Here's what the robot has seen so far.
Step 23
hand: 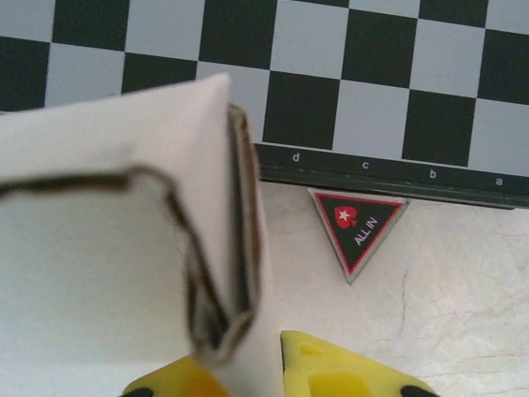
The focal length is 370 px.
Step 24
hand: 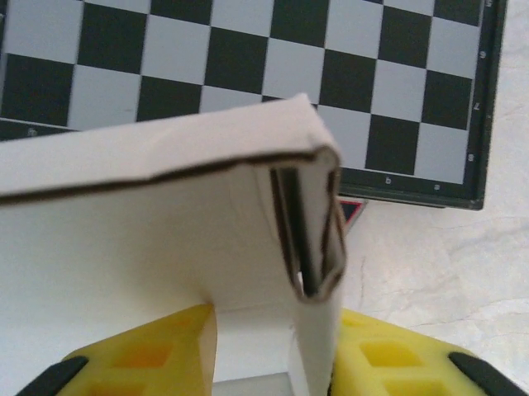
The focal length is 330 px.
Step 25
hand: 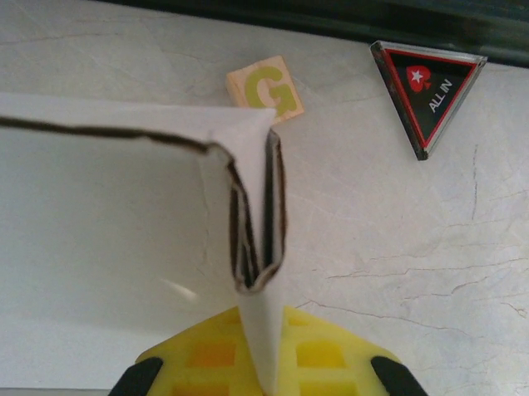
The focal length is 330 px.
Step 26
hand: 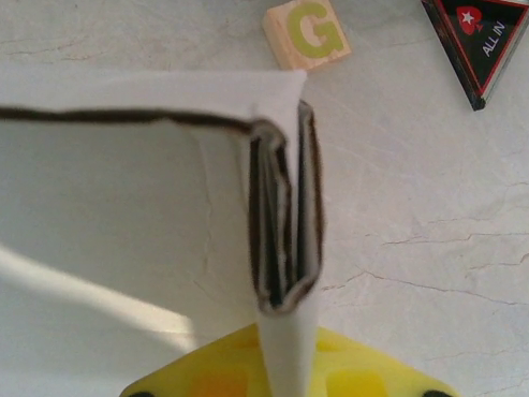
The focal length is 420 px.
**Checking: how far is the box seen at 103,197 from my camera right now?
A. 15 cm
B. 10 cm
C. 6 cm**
A

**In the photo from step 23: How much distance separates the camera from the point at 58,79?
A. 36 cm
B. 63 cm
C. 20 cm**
C

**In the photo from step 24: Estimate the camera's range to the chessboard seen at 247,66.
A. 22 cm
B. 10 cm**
A

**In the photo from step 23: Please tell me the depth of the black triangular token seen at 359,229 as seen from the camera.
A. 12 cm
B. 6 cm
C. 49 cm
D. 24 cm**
D

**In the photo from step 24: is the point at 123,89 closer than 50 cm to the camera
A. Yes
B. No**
A

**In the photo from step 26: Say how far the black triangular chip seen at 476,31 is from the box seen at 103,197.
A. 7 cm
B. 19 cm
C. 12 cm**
B

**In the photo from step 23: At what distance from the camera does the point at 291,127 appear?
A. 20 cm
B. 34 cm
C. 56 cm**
A

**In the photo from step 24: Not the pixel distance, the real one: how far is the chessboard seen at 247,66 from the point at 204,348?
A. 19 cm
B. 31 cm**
A

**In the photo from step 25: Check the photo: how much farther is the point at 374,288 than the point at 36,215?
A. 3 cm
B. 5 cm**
B

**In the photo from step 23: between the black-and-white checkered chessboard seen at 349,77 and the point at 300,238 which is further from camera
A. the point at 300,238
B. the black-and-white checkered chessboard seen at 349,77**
A

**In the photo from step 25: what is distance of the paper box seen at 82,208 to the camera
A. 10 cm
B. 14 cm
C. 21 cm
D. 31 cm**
B

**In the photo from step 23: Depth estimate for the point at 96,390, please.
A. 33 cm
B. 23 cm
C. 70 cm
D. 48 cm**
B

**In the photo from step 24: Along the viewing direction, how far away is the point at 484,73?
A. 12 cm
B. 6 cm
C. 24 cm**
C

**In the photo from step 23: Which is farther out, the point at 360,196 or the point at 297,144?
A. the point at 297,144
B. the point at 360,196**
B

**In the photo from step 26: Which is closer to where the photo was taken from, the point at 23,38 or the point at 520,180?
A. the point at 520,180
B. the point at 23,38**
B

